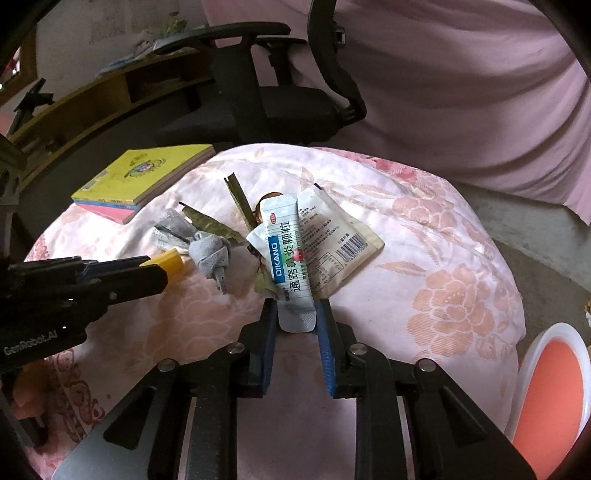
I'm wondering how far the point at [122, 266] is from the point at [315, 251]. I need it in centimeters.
12.4 cm
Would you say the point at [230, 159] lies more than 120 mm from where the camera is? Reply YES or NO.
YES
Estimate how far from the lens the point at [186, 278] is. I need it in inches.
5.1 in
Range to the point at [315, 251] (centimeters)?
13.4 cm
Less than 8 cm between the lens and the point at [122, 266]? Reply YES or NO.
NO
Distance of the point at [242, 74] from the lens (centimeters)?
28.1 cm
